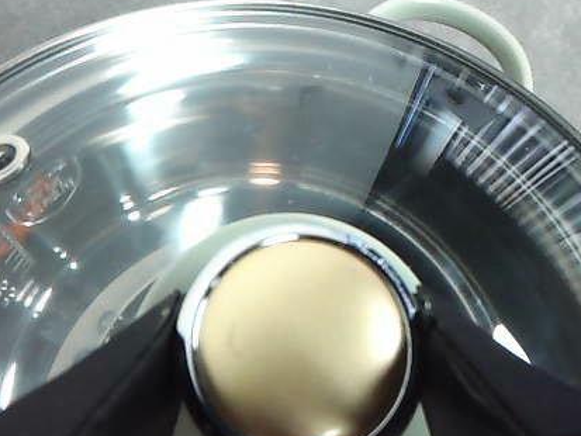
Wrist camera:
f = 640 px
What is the distance between the camera and the lid located at (262, 155), in inches?
~8.9 inches.
distance from camera to point (473, 276), in inches?
~8.8 inches.
What depth would a depth sensor at the camera report for point (502, 412), in inches?
~3.6 inches.
the depth at point (215, 66), in inches?
~8.4 inches.
Give me the depth of point (52, 45). Answer in inches.
~7.9 inches.
depth check: point (200, 79) vs point (276, 315), which is farther
Point (200, 79).
Work out how far point (58, 331) is from the camera's viewpoint. Answer in inches.
~8.3 inches.
Quick check: how far is the lid located at (262, 155) from point (276, 315), in inches?
~4.9 inches.
